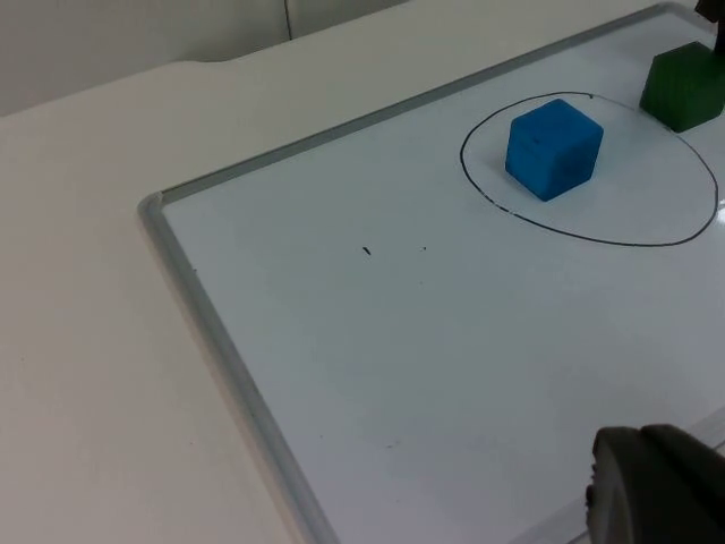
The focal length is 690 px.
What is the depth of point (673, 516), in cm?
8.7
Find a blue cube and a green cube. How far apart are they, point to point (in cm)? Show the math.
Blue cube: pixel (553, 149), depth ≈ 51.4 cm
Green cube: pixel (683, 85), depth ≈ 58.1 cm
Offset across the image ≈ 14.1 cm
Depth offset = 58.1 - 51.4 = 6.7 cm
Distance = √(offset across the image² + depth offset²) = √(14.1² + 6.7²) = 15.6 cm
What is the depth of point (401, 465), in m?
0.412
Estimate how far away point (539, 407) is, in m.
0.433
